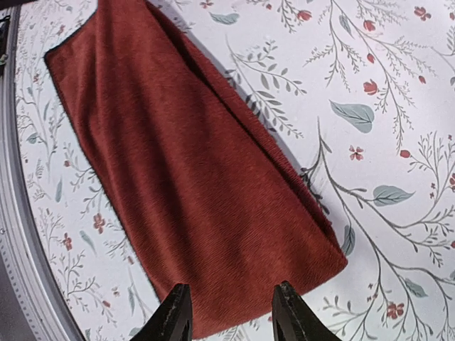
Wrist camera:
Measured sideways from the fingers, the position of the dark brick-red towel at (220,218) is 0.006 meters to the left.
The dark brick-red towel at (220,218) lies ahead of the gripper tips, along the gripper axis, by 0.069 meters.
